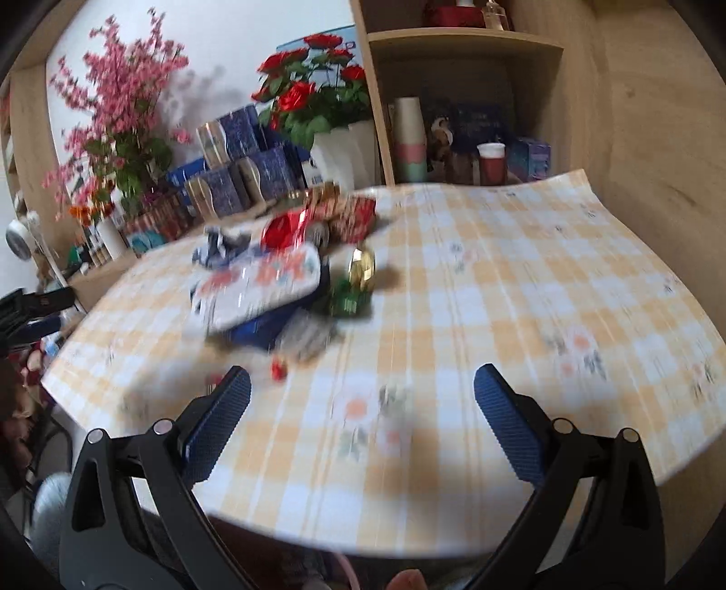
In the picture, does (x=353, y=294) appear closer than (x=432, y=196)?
Yes

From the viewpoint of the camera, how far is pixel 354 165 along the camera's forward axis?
1.856ft

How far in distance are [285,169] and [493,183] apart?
1.916 ft

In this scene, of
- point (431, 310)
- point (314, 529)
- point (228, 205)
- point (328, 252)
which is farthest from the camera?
point (228, 205)

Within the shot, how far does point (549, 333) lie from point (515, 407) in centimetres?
19.3

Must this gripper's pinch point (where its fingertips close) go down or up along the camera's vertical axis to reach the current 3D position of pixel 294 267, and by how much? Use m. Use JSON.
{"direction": "up", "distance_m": 0.063}

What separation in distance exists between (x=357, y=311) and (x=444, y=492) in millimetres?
200

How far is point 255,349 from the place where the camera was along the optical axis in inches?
10.86

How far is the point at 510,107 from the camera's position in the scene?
0.641 meters

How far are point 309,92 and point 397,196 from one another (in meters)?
0.274

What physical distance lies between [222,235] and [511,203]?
0.508 meters

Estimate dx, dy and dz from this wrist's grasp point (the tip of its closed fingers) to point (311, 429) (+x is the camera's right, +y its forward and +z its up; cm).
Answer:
(-4.1, 6.6, -7.1)

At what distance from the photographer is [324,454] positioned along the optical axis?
0.581 feet

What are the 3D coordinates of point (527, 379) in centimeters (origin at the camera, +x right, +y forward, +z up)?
(13.2, 19.0, -7.1)

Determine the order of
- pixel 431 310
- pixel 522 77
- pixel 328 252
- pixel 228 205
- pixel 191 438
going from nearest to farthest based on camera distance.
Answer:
1. pixel 191 438
2. pixel 431 310
3. pixel 328 252
4. pixel 522 77
5. pixel 228 205

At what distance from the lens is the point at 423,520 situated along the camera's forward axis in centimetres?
12.7

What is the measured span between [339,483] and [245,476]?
0.075m

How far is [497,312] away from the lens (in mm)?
255

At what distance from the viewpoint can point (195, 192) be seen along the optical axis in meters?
0.789

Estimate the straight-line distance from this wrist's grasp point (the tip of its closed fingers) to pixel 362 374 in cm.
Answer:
10.7

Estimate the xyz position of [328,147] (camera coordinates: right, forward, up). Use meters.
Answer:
(-0.073, 0.529, 0.302)

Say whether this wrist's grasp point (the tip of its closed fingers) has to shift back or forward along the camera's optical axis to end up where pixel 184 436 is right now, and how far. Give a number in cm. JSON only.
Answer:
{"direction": "back", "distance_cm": 6.9}

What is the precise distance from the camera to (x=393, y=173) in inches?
21.52

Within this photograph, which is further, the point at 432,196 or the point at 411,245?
the point at 432,196

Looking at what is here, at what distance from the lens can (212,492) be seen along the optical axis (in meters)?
0.153

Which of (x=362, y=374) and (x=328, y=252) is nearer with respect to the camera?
(x=362, y=374)

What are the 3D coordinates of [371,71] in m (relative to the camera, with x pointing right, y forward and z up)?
(0.016, 0.408, 0.413)
